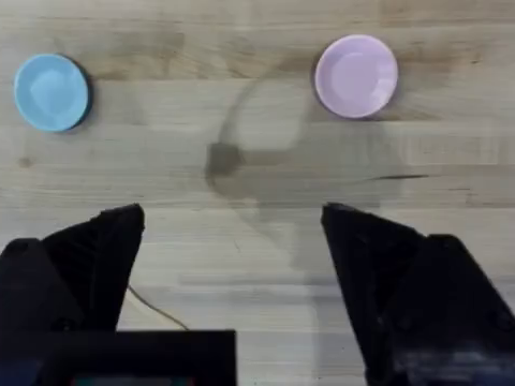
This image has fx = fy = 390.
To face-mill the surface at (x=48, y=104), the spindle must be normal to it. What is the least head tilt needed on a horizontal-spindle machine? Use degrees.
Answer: 87
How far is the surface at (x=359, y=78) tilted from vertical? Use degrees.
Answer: 88
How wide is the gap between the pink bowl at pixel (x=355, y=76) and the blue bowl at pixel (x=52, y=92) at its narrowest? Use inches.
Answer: 9.0
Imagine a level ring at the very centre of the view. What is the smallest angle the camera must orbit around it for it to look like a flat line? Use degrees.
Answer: 79
